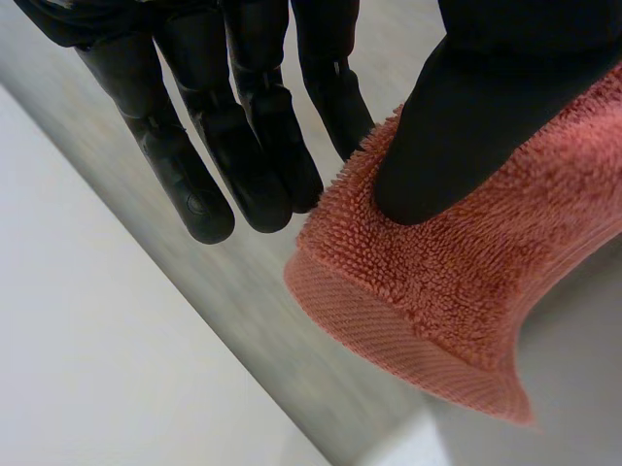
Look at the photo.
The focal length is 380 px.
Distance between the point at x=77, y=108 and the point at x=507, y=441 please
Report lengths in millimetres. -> 712 millimetres
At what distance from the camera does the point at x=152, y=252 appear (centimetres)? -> 57.6 centimetres
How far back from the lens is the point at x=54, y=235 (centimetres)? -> 51.3 centimetres
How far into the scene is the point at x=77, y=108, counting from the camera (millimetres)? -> 577 millimetres
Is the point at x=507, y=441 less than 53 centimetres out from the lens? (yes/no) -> Yes
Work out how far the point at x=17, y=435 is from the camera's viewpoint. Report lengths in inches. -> 16.5 inches
